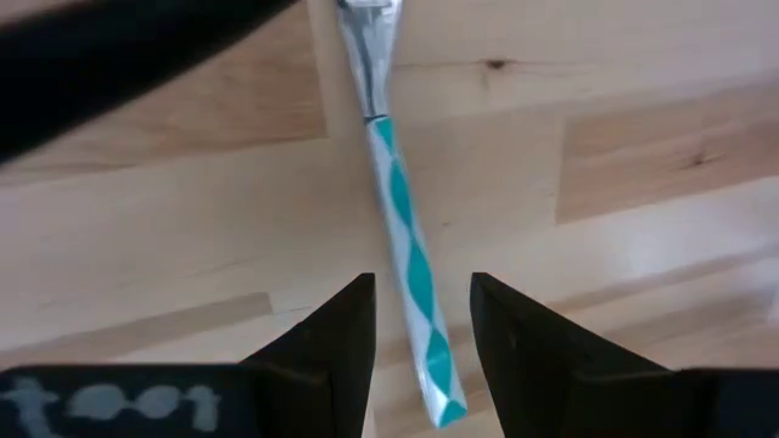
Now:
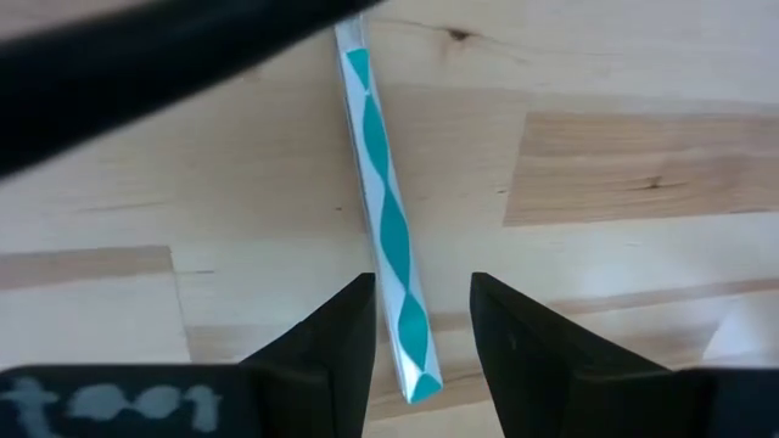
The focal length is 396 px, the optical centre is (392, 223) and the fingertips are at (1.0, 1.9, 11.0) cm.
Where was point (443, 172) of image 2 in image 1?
[494, 187]
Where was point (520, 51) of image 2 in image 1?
[555, 68]
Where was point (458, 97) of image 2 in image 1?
[501, 119]
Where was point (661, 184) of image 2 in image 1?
[704, 159]
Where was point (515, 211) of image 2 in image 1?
[565, 209]
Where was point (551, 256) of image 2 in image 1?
[602, 243]
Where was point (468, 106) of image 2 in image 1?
[511, 125]
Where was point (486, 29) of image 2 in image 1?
[518, 56]
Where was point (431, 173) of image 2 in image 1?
[483, 190]
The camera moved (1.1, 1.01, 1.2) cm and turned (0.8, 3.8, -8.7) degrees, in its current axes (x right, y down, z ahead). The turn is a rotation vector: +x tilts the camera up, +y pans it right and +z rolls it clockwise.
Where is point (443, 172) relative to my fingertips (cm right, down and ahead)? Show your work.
Same point in image 1: (494, 187)
Lens distortion: small
Corrected for the turn = (494, 187) rotated by (-0.8, -3.8, 8.7) degrees = (470, 207)
Shift in y = 207 - 172 = 35 px
Pixels from centre = 207 - 223 = -16 px
Depth = (focal length * move down - pixels from centre * move ahead) / shift = (396 * 1.01 - (-16) * 1.2) / 35 = (399.96 - (-19.2)) / 35 = 419.16 / 35 = 12.0 cm
Right of the camera = (x - centre x) * depth / focal length = (443 - 392) * 12.0 / 396 = 1.5 cm
Down from the camera = (y - centre y) * depth / focal length = (172 - 223) * 12.0 / 396 = -1.5 cm
From the fingertips = (right, down, depth) - fingertips = (1.5, -1.5, 12.0) - (1.0, 1.9, 11.0) = (0.5, -3.4, 1.0) cm
Between the fingers? no
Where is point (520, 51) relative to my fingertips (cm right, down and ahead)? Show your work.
Same point in image 1: (555, 68)
Lens distortion: small
Corrected for the turn = (555, 68) rotated by (-0.8, -3.8, 8.7) degrees = (545, 102)
Shift in y = 102 - 51 = 51 px
Pixels from centre = 102 - 223 = -121 px
Depth = (focal length * move down - pixels from centre * move ahead) / shift = (396 * 1.01 - (-121) * 1.2) / 51 = (399.96 - (-145.2)) / 51 = 545.16 / 51 = 10.7 cm
Right of the camera = (x - centre x) * depth / focal length = (520 - 392) * 10.7 / 396 = 3.5 cm
Down from the camera = (y - centre y) * depth / focal length = (51 - 223) * 10.7 / 396 = -4.6 cm
From the fingertips = (right, down, depth) - fingertips = (3.5, -4.6, 10.7) - (1.0, 1.9, 11.0) = (2.5, -6.5, -0.3) cm
Between the fingers? no
